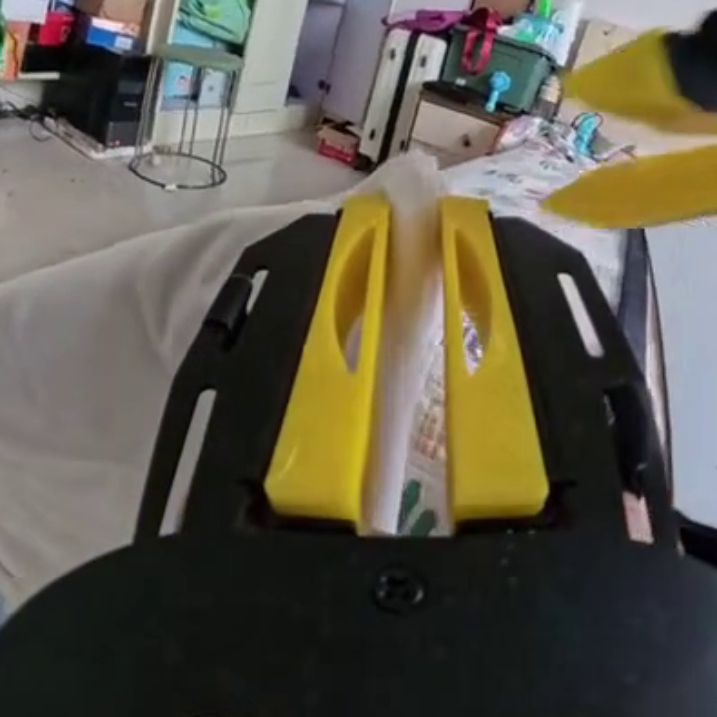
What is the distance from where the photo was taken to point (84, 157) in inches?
73.39

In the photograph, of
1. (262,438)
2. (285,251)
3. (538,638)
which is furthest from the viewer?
(285,251)

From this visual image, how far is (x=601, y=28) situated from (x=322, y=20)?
1.73 metres

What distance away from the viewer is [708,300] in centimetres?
66.0

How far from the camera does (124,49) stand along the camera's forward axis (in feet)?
5.77

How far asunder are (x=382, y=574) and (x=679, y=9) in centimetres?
297.1

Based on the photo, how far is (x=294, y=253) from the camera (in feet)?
0.33

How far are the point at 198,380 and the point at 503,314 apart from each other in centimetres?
5.3

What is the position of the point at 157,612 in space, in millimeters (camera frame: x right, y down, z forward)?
(-23, 30, 55)

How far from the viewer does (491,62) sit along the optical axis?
2.15 meters

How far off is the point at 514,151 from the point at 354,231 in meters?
1.70

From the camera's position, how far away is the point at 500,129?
6.473ft

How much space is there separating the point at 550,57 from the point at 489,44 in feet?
1.06

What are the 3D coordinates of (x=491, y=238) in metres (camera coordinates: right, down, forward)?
(0.027, -0.024, 0.101)

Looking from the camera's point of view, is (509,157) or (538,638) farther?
(509,157)

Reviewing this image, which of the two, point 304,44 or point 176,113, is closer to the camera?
point 176,113

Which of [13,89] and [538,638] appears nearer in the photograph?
[538,638]

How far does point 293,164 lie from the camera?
2503 millimetres

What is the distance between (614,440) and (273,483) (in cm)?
5.0

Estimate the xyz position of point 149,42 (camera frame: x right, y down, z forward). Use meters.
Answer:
(-0.962, -1.299, 1.838)

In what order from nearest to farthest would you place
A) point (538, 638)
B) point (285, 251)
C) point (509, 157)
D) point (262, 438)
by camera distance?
point (538, 638) < point (262, 438) < point (285, 251) < point (509, 157)

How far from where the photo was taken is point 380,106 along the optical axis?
8.050 ft

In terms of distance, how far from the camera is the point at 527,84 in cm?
214.8
